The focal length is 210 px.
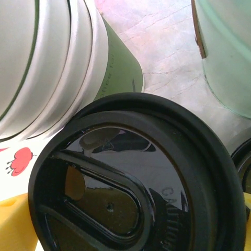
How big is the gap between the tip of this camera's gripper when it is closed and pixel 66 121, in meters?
0.048

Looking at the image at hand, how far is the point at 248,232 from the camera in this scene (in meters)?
0.069

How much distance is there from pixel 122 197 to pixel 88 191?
15 mm

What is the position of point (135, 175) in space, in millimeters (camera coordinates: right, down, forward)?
(4, 18, 73)

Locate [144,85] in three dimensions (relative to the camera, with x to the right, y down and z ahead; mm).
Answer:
(17, -37, 188)

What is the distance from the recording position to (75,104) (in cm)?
9.1

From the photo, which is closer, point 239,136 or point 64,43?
point 64,43

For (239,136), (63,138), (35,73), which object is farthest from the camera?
(239,136)

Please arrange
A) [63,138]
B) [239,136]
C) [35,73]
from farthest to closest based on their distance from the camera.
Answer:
[239,136] → [63,138] → [35,73]

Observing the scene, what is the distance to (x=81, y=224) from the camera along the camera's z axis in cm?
8.0

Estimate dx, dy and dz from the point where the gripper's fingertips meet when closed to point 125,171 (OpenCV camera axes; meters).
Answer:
(-0.003, -0.019, -0.018)

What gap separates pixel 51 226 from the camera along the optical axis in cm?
8.4

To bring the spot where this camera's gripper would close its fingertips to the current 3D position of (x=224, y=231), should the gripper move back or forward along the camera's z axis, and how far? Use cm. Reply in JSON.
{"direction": "back", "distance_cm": 2.9}

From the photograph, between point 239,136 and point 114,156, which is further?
point 239,136

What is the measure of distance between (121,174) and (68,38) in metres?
0.051

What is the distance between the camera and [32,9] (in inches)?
2.19

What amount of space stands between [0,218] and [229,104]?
0.500 ft

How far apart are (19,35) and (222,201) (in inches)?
2.99

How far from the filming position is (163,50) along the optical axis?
18.5cm

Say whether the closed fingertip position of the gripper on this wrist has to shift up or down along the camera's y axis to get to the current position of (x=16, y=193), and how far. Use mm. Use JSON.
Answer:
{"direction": "down", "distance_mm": 52}

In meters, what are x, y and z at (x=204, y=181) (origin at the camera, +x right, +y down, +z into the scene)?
(0.024, 0.017, 0.063)

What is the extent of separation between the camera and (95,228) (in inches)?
3.15

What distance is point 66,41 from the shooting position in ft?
0.231

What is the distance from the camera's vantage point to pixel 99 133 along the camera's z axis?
78 mm

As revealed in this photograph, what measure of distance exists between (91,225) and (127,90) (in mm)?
90

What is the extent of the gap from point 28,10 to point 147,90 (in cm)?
14.5

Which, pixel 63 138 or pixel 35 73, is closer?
pixel 35 73
